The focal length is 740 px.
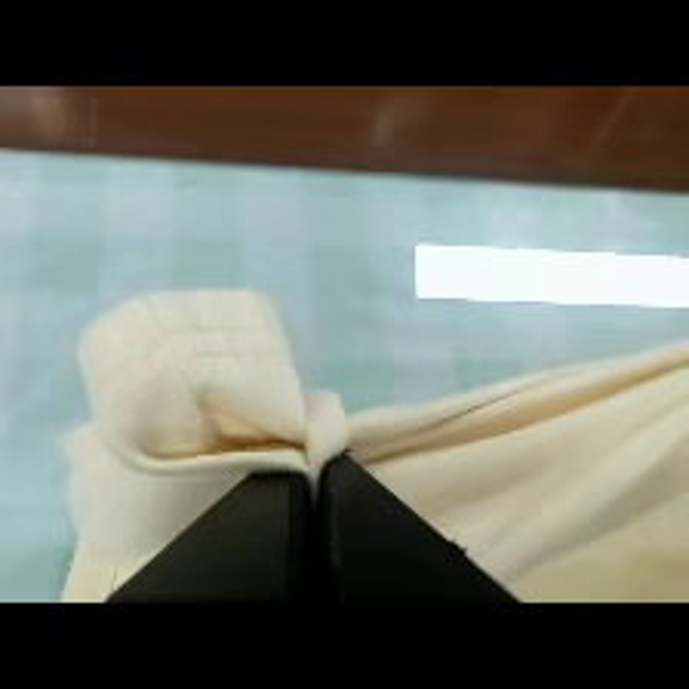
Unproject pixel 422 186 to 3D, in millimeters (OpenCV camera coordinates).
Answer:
(64, -106, 460)

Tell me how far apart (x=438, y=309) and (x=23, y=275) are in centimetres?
22.4

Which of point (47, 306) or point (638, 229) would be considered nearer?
point (47, 306)

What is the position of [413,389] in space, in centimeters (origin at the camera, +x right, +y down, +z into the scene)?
(4.9, 1.7, 39.0)

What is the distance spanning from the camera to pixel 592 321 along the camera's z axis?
1.413 feet

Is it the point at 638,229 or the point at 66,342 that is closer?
the point at 66,342

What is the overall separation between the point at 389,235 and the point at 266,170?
8.4 cm

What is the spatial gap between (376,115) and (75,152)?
0.191 m

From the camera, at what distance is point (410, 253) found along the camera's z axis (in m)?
0.433

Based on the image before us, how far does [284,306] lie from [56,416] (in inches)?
5.11

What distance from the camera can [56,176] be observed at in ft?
1.374

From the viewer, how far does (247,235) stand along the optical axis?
420 mm

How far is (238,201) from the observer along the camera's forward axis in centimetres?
43.3

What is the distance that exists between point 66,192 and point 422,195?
21.0 centimetres

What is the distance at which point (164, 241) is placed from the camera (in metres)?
0.408

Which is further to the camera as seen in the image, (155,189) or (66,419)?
(155,189)

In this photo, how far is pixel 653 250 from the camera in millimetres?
466

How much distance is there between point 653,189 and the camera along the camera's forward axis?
0.493 metres

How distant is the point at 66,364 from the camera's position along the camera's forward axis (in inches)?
14.30

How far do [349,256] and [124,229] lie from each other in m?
0.126

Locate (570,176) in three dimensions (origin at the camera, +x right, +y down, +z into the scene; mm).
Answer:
(164, -118, 485)
